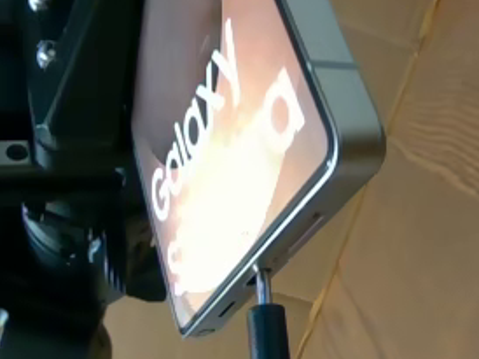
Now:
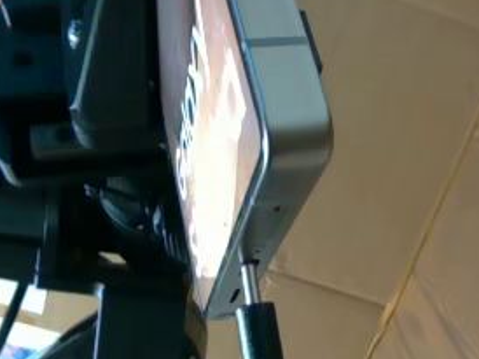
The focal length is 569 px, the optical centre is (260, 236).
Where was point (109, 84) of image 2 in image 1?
moved
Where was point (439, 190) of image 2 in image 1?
[358, 192]
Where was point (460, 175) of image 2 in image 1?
[376, 178]
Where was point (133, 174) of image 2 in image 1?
moved
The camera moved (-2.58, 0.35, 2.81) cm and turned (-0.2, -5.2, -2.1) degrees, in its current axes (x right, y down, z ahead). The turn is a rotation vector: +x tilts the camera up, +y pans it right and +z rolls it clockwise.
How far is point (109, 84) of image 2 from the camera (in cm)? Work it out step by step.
Same point in image 1: it moved, so can't triangulate
Depth ~ 14.1 cm
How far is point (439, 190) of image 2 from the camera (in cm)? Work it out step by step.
Same point in image 1: (358, 192)
Lens distortion: small
Corrected for the turn = (358, 192) rotated by (0.2, 5.2, 2.1) degrees = (414, 194)
Parallax in x = 414 - 439 = -25 px
Pixels from centre = 414 - 260 = 154 px
Depth = (focal length * move right - pixels from centre * move ahead) / parallax = (569 * (-2.58) - 154 * 2.81) / (-25) = (-1468.02 - 432.74) / (-25) = -1900.76 / (-25) = 76.0 cm
